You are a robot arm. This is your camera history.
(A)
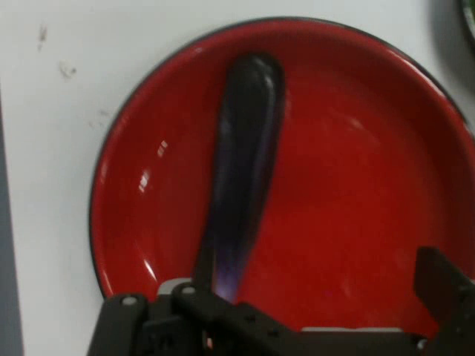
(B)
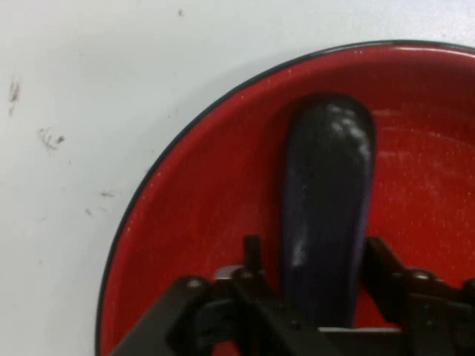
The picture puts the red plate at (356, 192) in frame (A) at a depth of 31.1 centimeters.
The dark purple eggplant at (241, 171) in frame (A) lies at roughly 29.4 centimeters from the camera.
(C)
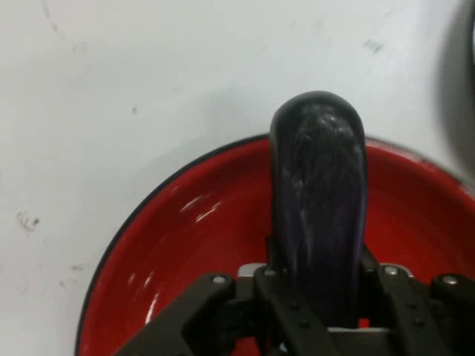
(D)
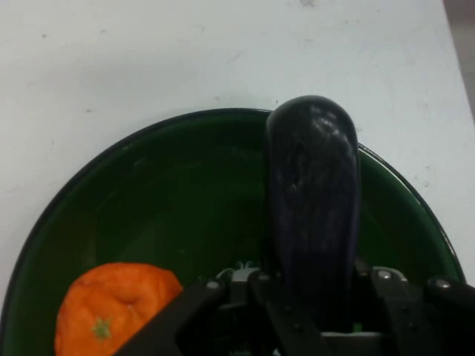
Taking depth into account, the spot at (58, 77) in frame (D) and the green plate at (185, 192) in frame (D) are 11.1 centimeters apart.
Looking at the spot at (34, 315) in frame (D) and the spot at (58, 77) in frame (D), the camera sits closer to the spot at (34, 315) in frame (D).
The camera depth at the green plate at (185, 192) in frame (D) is 25.3 centimeters.
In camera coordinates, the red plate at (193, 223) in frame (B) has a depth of 21.6 centimeters.
